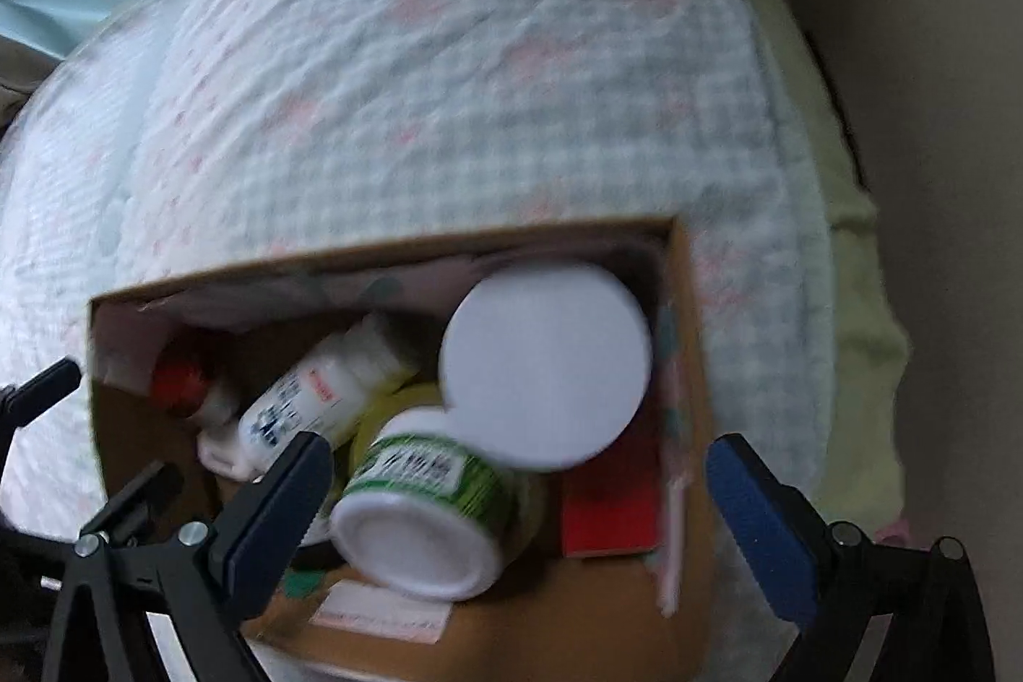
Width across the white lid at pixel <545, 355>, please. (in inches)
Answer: It's about 2.7 in across.
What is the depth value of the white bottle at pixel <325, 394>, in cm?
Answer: 19.2 cm from the camera.
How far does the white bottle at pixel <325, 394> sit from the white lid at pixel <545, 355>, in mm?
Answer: Roughly 115 mm.
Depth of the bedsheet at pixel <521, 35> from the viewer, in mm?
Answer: Looks like 245 mm.
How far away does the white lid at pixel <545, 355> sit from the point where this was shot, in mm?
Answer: Looks like 140 mm.
